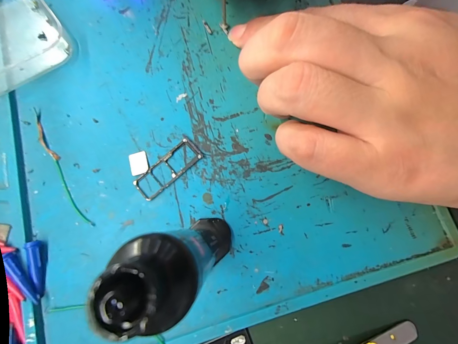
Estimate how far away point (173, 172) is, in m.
0.13
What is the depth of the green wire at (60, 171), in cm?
12.9
